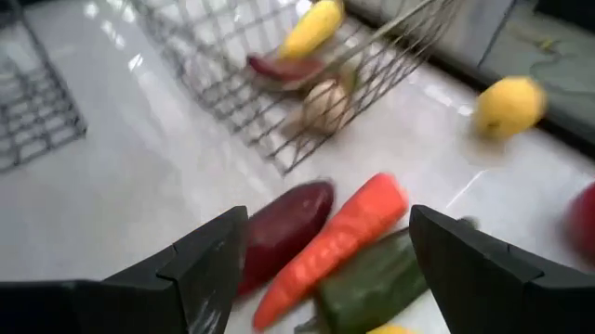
**How distant is the dark red pepper near (285,224) from the gripper fingertips? Give it in centimeters. Round it.**
12 cm.

**Quick one: depth of the carrot? Give it in centimeters. Round it.**
23 cm.

**The carrot sideways from the fingers: how far? Give it in centimeters. Round it.**
4 cm to the right.

